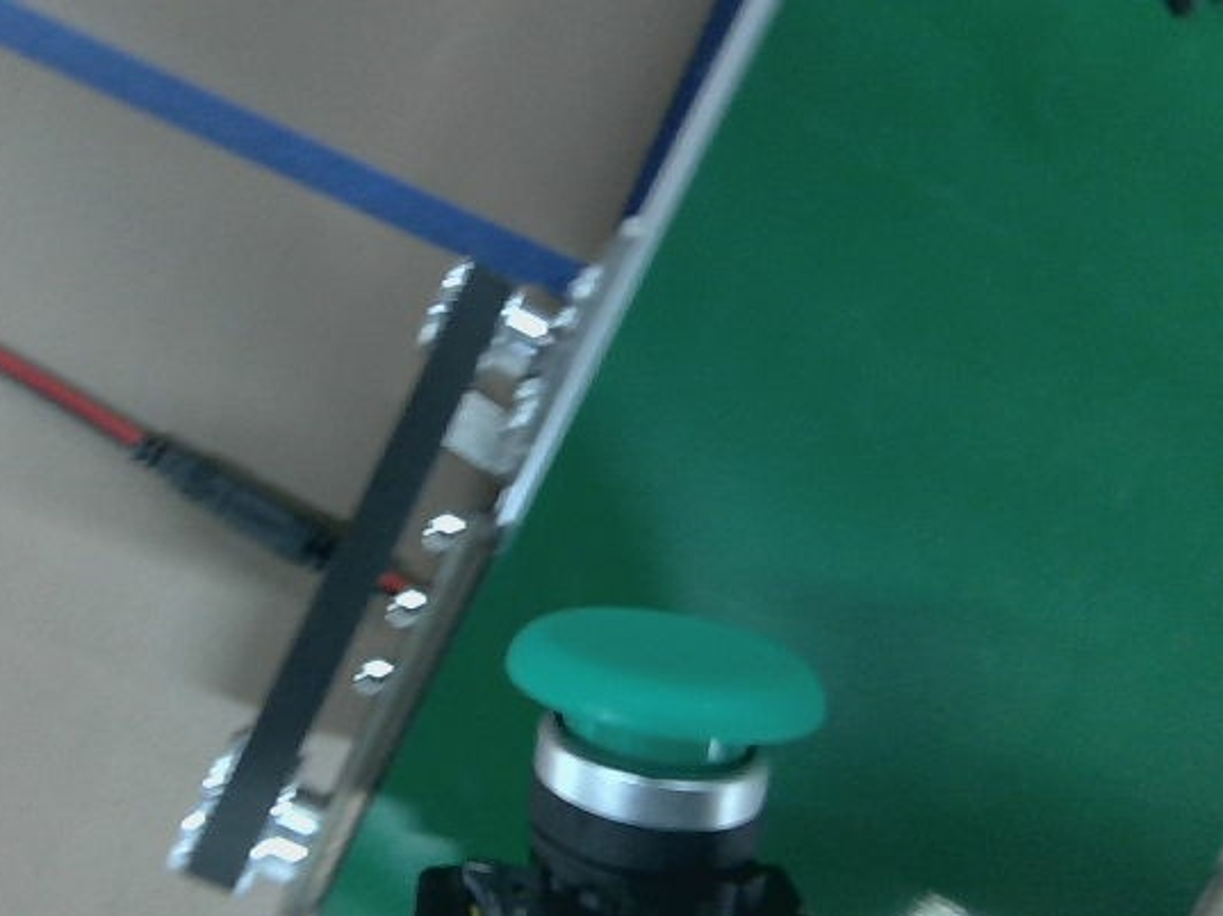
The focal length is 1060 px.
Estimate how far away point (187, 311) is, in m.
0.242
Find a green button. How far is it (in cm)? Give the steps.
Location: (661, 689)
Endpoints: (512, 675), (822, 703)
Size in the image = √((822 - 512)² + (703 - 675)²) = 311 px
True size ≈ 4.0 cm
Distance from the camera = focal length · true size / size in the image = 1060 · 4.0 / 311 = 13.6 cm
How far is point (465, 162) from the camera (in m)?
0.242
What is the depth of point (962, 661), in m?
0.190
